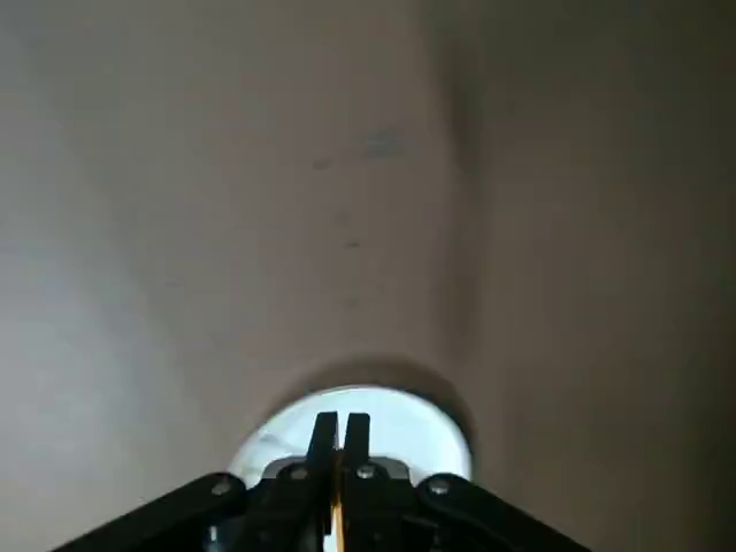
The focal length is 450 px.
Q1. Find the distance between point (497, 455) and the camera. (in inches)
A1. 14.7 in.

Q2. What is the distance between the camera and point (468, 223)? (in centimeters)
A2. 31.0 cm.

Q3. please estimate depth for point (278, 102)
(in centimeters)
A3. 26.7 cm.

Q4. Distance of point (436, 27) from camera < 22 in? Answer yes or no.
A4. Yes.

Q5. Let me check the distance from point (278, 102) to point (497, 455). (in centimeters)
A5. 32.1 cm.

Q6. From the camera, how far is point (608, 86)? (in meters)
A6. 0.299 m.

